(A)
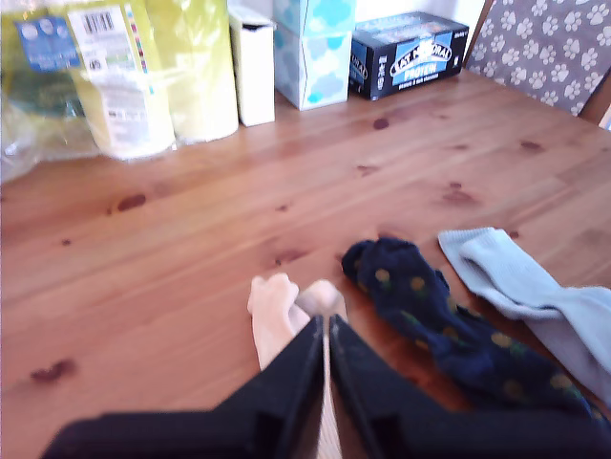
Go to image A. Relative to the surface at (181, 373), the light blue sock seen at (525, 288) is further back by 0.06 m.
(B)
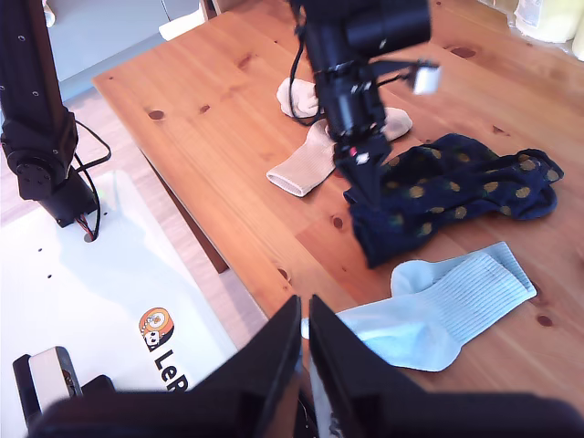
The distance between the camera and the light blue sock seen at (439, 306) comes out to 0.43 m.
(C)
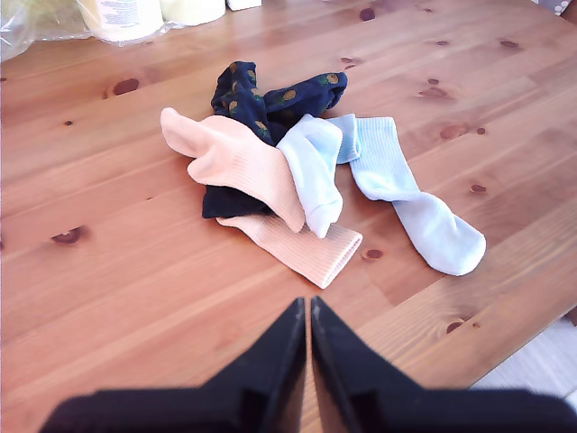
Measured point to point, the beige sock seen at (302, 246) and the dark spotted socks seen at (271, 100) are 0.18 m apart.
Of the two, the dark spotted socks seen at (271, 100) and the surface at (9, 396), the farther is the dark spotted socks seen at (271, 100).
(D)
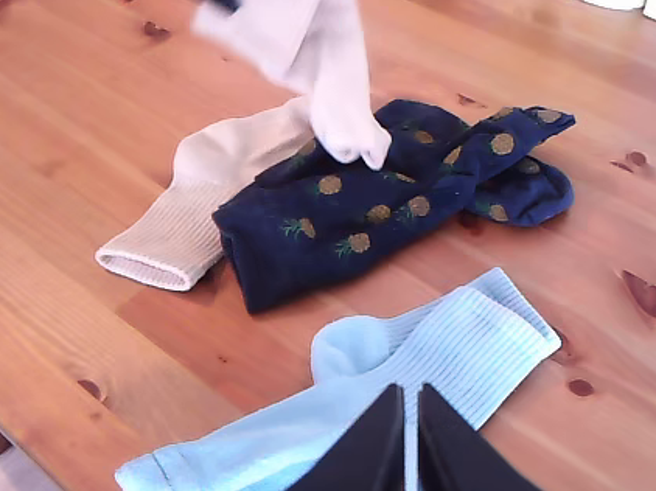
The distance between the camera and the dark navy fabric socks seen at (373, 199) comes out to 0.47 m.
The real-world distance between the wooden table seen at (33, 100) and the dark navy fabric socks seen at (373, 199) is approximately 0.31 m.
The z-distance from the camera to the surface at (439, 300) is 0.44 m.
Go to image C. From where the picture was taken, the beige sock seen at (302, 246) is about 0.40 m away.
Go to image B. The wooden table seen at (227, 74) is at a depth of 0.75 m.
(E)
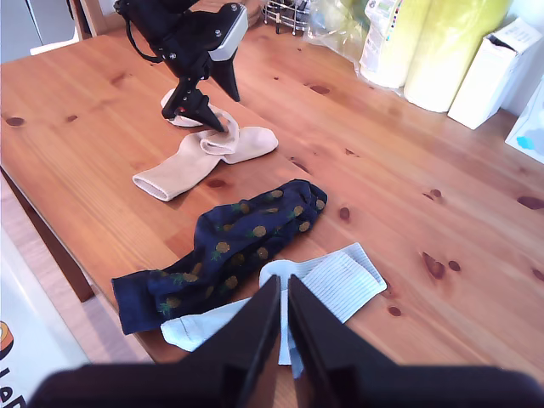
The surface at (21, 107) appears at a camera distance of 0.65 m.
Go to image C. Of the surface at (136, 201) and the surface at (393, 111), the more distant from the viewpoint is the surface at (393, 111).
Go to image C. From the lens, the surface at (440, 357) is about 0.35 m away.
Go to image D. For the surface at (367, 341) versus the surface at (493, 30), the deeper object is the surface at (493, 30).
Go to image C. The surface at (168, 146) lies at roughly 0.49 m from the camera.
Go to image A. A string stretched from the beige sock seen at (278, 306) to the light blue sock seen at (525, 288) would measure 0.25 m.
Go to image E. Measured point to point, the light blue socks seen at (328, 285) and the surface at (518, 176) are 0.39 m apart.
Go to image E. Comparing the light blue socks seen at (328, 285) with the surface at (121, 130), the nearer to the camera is the light blue socks seen at (328, 285).
